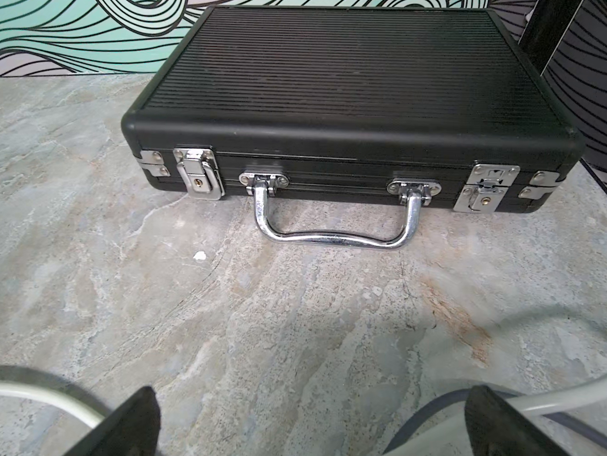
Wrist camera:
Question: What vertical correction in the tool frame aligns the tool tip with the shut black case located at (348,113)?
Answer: up by 5.9 cm

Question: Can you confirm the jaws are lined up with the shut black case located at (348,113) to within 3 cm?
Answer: no

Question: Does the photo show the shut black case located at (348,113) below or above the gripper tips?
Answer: above

